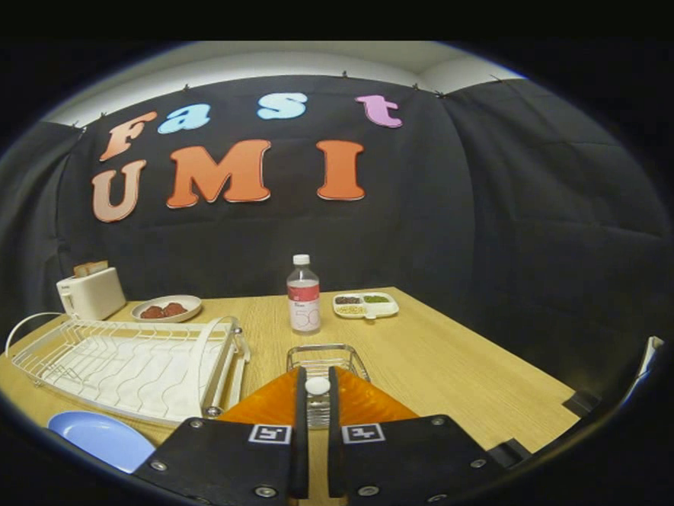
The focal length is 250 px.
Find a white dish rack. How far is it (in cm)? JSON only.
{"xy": [128, 361], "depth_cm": 33.5}
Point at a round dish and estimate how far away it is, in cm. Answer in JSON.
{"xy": [166, 308], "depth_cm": 58.3}
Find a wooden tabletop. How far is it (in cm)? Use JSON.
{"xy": [463, 366], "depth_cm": 33.5}
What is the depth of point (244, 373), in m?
0.341
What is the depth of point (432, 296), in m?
0.843
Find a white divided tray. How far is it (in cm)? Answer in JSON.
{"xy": [365, 304], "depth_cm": 59.6}
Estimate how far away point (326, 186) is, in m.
0.725
